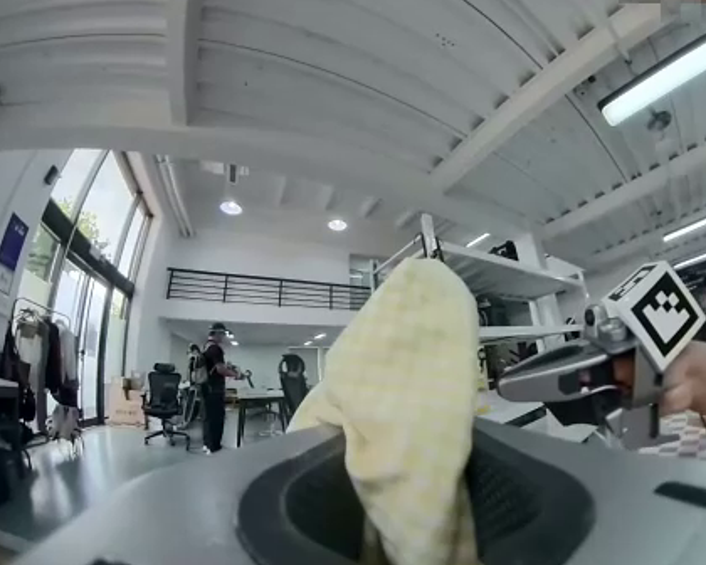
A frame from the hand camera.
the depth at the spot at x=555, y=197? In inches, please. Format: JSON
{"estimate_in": 87.2}
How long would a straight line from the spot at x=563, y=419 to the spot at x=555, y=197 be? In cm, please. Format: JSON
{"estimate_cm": 310.4}
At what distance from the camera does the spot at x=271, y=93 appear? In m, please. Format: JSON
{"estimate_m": 1.438}
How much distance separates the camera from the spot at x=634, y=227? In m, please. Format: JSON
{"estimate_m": 2.464}
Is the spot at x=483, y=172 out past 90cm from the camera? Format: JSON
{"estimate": true}
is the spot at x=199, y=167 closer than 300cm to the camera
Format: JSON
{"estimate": false}
